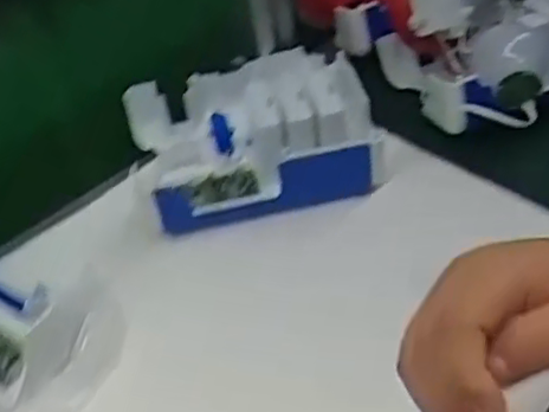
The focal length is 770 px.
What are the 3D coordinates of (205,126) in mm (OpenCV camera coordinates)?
(-57, -66, 639)

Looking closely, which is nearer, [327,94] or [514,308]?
[514,308]

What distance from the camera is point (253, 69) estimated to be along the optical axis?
0.623 metres

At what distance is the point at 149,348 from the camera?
1.612 ft

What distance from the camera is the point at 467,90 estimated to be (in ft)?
1.888

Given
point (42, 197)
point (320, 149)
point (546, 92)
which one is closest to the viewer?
point (320, 149)

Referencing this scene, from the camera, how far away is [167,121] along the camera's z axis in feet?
2.053

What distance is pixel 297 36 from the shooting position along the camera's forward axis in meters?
0.791

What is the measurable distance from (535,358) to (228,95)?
0.411m

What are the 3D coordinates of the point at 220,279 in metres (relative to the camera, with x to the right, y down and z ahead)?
(-0.038, 0.052, 0.542)

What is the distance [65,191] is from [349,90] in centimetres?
62.0

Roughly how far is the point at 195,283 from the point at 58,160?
57.2cm

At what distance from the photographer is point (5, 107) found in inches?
38.81

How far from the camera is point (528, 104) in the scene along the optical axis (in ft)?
1.906

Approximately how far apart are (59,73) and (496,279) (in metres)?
0.804

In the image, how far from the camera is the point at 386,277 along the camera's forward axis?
21.99 inches

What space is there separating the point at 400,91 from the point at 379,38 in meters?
0.050

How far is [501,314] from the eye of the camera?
0.277 meters

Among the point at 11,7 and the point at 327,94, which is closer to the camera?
the point at 327,94

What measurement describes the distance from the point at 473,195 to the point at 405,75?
0.143 meters

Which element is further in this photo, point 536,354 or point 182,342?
point 182,342

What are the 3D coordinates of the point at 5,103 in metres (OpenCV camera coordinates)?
(-0.337, -0.128, 0.984)

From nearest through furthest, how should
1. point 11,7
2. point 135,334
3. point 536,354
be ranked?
point 536,354
point 135,334
point 11,7
